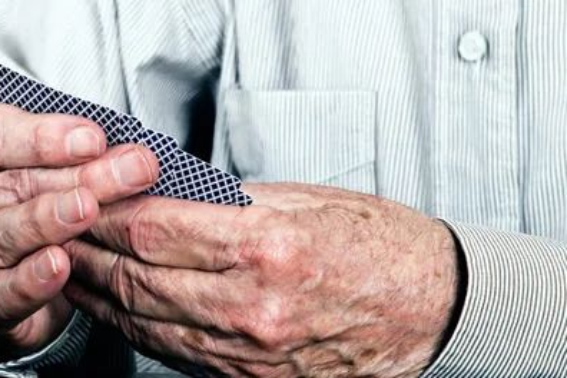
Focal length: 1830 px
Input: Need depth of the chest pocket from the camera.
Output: 90.8 centimeters
